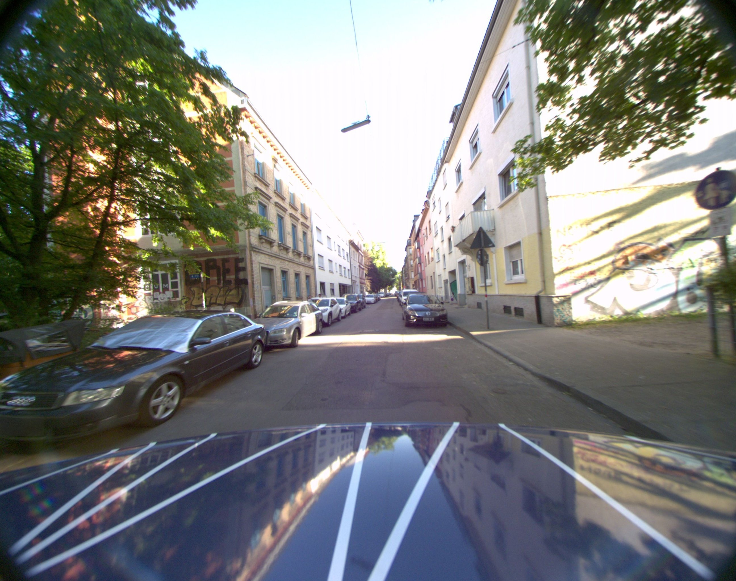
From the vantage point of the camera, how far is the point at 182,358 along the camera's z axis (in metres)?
4.06

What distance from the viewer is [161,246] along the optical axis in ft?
36.4

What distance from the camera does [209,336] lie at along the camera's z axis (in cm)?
514

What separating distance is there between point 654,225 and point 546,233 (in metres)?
2.80

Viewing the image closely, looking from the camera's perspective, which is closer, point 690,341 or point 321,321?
point 690,341

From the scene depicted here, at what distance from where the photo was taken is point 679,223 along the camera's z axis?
289 inches

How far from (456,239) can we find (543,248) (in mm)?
6868

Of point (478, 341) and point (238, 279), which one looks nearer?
point (478, 341)

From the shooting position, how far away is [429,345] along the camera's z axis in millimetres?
7711

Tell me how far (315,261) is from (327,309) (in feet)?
35.7

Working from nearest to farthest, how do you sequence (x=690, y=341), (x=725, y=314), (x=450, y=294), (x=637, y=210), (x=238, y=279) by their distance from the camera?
(x=725, y=314), (x=690, y=341), (x=637, y=210), (x=238, y=279), (x=450, y=294)

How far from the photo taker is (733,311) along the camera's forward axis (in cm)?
370

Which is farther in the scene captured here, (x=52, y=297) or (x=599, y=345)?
(x=52, y=297)

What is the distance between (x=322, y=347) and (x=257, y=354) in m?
2.57

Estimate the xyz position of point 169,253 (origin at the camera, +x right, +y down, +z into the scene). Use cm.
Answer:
(-874, -173, 1127)

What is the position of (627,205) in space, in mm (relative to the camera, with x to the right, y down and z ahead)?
(7495, -2539, 7499)

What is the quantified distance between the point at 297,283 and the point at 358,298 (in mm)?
6130

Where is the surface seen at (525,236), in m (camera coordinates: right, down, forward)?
(5.58, -2.04, 9.24)

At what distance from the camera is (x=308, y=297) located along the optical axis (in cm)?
2127

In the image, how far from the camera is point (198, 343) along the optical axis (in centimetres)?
494

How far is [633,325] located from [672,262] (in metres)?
2.19

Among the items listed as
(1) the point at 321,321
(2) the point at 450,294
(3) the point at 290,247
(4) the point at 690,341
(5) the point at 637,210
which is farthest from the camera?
(2) the point at 450,294

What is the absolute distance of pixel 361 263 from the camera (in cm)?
5802
